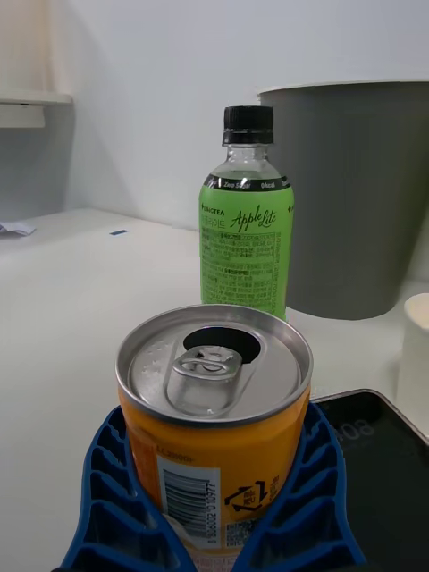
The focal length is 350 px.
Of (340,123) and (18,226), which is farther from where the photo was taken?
(18,226)

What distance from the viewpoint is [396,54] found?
15.96 inches

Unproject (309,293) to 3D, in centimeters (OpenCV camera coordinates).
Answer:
(10.6, 0.7, 38.6)

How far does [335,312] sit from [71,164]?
32.13 inches

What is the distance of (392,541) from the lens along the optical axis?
0.146 meters

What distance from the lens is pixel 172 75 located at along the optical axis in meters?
0.626

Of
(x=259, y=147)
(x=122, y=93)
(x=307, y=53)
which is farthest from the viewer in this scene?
(x=122, y=93)

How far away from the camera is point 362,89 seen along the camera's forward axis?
0.276 metres

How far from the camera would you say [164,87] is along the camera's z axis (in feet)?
2.122

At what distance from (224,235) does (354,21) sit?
15.52 inches

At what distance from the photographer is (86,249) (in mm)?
613

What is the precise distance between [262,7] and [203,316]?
54.6 centimetres

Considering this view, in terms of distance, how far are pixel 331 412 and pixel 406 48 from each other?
0.423 m

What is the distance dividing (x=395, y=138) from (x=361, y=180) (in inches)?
1.63

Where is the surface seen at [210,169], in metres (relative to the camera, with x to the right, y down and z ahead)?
(-0.005, -0.214, 0.638)

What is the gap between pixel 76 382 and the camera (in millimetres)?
298

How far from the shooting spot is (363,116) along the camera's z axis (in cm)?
28.6

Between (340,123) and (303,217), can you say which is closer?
(340,123)

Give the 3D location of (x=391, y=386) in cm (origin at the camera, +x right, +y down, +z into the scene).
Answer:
(14.7, 8.3, 28.9)

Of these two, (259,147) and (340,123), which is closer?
(259,147)

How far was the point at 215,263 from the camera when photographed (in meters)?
0.229

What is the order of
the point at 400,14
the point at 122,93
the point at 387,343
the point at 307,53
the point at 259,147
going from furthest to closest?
1. the point at 122,93
2. the point at 307,53
3. the point at 400,14
4. the point at 387,343
5. the point at 259,147

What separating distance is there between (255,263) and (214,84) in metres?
0.478
